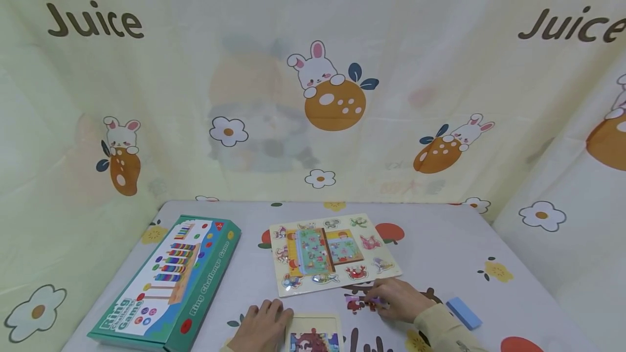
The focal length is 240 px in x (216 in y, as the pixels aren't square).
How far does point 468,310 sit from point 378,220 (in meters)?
0.302

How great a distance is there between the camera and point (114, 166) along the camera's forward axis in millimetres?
544

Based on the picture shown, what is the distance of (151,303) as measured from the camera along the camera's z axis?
457mm

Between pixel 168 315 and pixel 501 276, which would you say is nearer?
pixel 168 315

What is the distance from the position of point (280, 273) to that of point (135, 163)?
1.605 feet

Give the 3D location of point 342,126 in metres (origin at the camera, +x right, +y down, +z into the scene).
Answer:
(0.094, -0.130, 0.570)

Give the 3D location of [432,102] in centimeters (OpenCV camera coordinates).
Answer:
(29.1, -18.4, 54.0)

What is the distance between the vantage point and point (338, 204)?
78.1cm

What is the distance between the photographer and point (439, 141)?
2.077 feet

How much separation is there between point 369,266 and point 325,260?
107 millimetres

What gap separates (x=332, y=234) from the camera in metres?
0.678

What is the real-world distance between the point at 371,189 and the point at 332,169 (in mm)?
158

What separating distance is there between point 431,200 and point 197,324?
2.473 feet

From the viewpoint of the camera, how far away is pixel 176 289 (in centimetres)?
48.2

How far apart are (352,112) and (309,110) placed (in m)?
0.097

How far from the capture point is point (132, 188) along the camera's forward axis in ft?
1.991

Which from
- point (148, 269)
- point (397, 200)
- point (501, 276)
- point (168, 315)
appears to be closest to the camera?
point (168, 315)

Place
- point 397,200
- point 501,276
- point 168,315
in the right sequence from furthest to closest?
point 397,200, point 501,276, point 168,315

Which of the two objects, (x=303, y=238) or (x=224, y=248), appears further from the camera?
(x=303, y=238)

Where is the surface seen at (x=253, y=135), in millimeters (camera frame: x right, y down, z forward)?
(-123, -111, 594)

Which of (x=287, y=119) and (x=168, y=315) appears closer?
(x=168, y=315)

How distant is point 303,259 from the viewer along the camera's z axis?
1.959 feet

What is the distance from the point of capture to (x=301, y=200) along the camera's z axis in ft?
2.581
